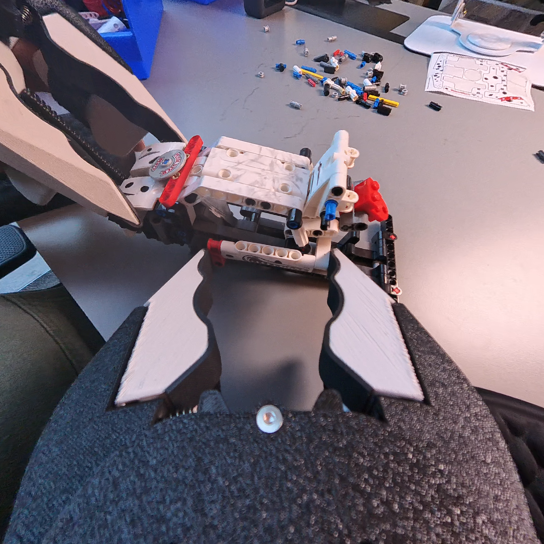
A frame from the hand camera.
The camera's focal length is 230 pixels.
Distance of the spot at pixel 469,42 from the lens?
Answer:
Looks like 36.3 cm.
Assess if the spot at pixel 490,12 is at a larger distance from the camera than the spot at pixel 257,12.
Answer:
yes
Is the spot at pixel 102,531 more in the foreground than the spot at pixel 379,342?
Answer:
yes
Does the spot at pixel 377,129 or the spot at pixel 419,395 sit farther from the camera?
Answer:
I think the spot at pixel 377,129.
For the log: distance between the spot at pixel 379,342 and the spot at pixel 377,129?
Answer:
~29.6 cm
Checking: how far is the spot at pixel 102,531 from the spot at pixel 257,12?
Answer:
Somewhere around 63.9 cm.
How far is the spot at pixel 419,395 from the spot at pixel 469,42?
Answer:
About 57.1 cm apart.
